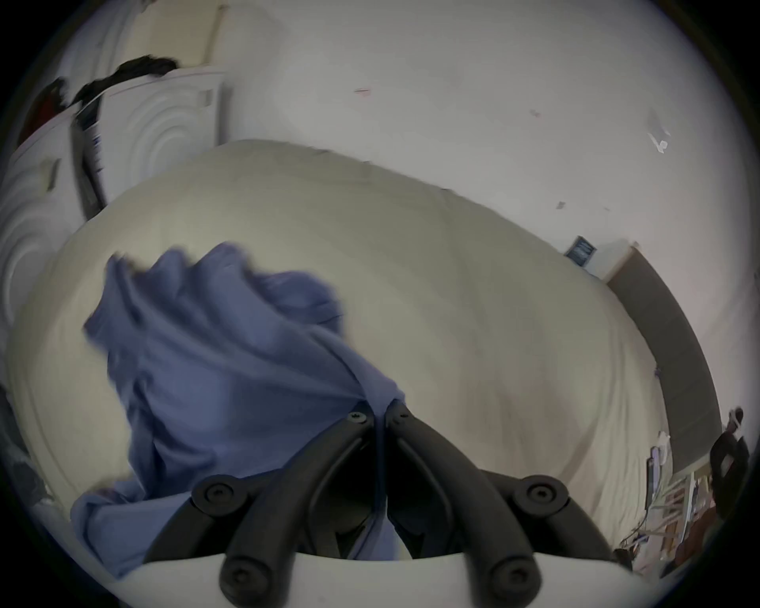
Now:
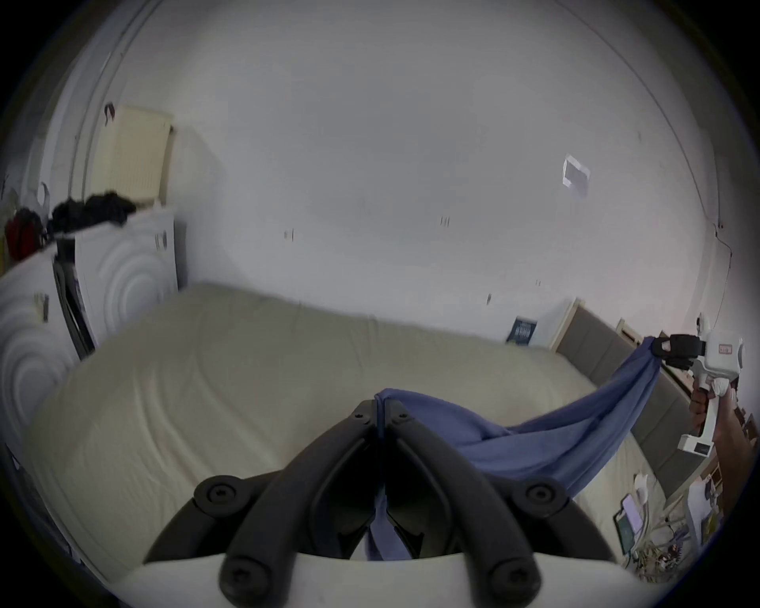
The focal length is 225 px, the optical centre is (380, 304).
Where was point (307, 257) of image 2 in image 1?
[377, 114]
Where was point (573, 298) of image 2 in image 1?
[632, 240]
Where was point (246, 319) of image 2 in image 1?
[302, 163]
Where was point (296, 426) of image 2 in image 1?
[385, 261]
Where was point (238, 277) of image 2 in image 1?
[286, 134]
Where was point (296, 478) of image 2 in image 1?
on the gripper
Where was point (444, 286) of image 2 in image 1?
[522, 176]
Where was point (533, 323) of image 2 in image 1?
[592, 249]
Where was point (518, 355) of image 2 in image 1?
[579, 272]
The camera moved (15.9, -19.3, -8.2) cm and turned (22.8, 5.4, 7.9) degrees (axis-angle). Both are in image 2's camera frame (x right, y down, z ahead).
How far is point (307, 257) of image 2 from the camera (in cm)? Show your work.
In image 1: (377, 114)
Lens distortion: too large to triangulate
Depth ≈ 94.9 cm
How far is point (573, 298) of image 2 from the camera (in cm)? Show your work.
In image 1: (632, 240)
Lens distortion: too large to triangulate
Depth ≈ 103.5 cm
